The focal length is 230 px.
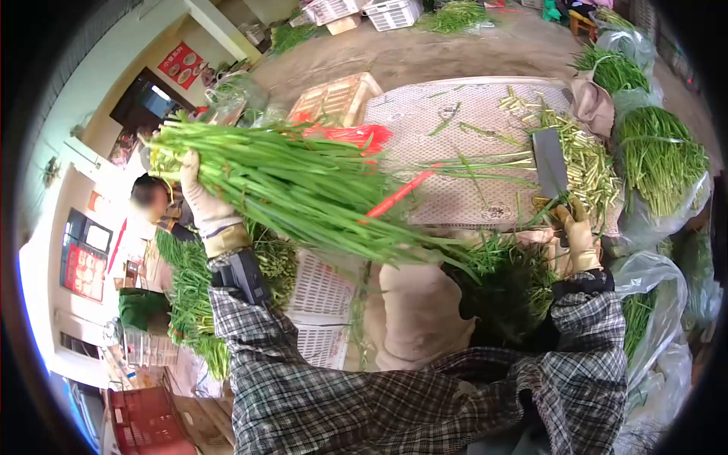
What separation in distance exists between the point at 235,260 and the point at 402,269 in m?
0.292

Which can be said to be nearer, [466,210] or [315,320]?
[466,210]

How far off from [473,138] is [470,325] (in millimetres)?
458

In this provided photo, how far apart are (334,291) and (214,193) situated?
23.49 inches

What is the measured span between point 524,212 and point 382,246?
1.021 ft

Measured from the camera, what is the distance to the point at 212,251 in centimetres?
26.2

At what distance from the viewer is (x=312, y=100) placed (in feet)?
2.920

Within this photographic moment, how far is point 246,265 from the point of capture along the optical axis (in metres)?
0.253

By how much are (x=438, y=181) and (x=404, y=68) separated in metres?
1.203

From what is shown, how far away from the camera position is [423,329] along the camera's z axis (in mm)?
416

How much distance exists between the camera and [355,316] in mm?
870

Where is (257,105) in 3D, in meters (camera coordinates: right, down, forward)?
(-1.070, -1.138, 1.711)

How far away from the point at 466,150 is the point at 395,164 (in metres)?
0.186

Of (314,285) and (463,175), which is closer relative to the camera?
(463,175)

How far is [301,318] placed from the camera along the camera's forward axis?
63.8 centimetres

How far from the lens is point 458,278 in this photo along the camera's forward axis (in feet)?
2.329

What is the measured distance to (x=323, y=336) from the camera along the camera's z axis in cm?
73.4

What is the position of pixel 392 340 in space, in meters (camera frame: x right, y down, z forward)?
(0.034, 0.218, 0.423)

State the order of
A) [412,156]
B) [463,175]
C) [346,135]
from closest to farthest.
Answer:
[463,175] → [412,156] → [346,135]

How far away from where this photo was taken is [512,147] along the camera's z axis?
1.530 feet

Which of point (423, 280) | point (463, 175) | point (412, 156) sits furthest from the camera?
point (412, 156)

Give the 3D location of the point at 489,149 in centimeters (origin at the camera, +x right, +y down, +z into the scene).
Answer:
(27.5, -19.2, 48.7)

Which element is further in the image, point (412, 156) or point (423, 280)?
point (412, 156)
